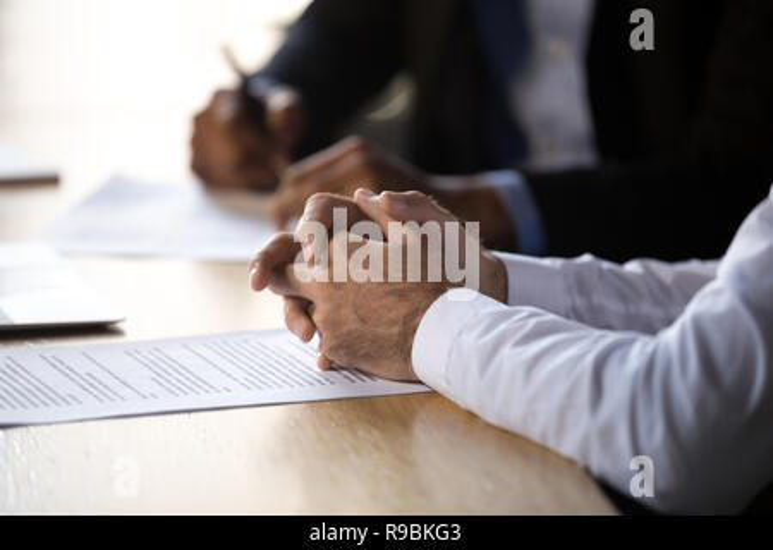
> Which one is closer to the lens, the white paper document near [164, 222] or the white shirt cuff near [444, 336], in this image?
the white shirt cuff
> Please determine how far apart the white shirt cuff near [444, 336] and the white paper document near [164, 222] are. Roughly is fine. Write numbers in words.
fifty-five centimetres
